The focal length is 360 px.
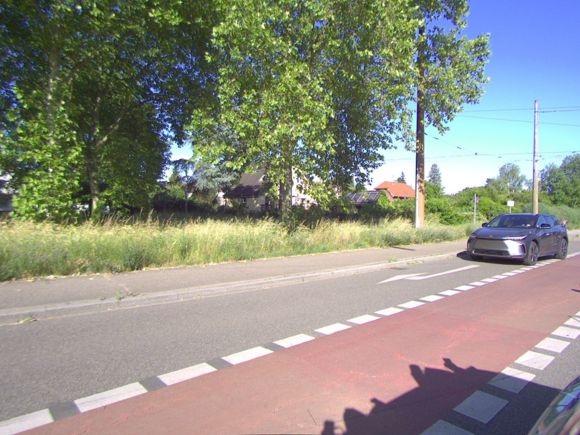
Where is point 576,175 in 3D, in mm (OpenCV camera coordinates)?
(41296, -5833, 52604)

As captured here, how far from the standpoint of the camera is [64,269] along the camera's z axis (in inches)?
294

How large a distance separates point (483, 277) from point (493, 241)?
3.39m

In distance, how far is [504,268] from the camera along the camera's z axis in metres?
10.2

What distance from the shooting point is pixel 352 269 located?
956cm

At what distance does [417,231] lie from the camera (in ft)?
54.6

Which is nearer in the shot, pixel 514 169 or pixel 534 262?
pixel 534 262

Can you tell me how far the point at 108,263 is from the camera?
7816mm

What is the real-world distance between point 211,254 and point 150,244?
167cm

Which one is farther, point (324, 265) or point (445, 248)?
point (445, 248)

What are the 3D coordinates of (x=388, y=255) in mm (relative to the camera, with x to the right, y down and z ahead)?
(3174, 1187, 11753)

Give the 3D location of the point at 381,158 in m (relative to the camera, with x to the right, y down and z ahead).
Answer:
(4.51, -2.79, 17.72)

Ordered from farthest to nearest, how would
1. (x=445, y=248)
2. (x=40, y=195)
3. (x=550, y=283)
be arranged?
(x=445, y=248), (x=40, y=195), (x=550, y=283)

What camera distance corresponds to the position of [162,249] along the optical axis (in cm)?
897

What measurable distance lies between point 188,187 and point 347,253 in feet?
148

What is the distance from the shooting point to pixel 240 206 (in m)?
41.6

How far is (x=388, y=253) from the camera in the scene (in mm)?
12368

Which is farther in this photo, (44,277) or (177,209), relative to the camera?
(177,209)

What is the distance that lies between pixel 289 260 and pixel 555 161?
198 feet

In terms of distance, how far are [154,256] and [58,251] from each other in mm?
2102

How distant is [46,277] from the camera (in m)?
7.22

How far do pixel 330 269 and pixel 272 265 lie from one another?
150cm

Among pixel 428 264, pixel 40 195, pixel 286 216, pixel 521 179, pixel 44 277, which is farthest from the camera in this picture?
pixel 521 179
